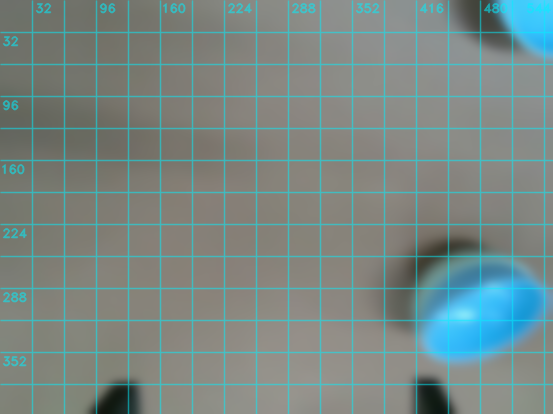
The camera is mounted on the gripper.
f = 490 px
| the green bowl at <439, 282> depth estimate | 485 mm |
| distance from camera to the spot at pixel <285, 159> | 476 mm |
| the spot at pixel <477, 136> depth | 480 mm |
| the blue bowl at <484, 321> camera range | 526 mm |
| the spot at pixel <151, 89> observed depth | 438 mm |
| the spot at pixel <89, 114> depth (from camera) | 444 mm |
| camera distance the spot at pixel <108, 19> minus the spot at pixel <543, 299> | -64 mm |
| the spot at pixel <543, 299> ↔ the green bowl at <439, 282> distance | 106 mm |
